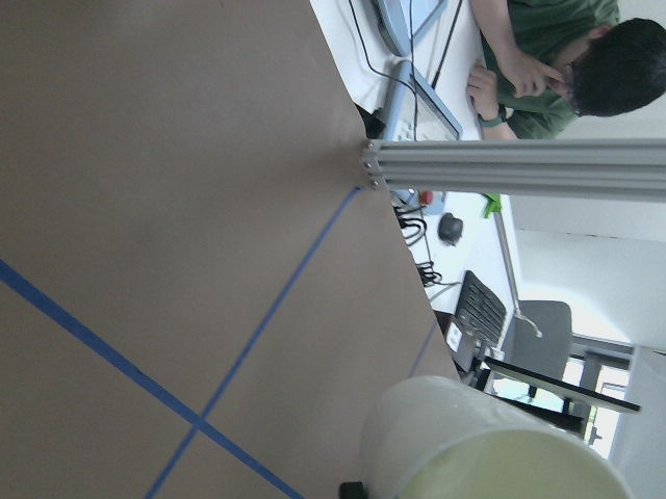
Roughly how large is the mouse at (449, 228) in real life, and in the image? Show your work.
Real size ~ 6.4 cm
Edges: (443, 242), (455, 217)
Size in the image = sqrt((455 - 443)**2 + (242 - 217)**2) = 28 px
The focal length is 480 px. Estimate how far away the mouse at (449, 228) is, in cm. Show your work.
Distance = focal length * real size / size in the image = 480 * 6.4 / 28 = 109.7 cm
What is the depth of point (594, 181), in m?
0.49
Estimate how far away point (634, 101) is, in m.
1.04
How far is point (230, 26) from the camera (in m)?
0.44
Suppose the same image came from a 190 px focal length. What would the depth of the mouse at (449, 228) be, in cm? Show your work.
Distance = focal length * real size / size in the image = 190 * 6.4 / 28 = 43.4 cm
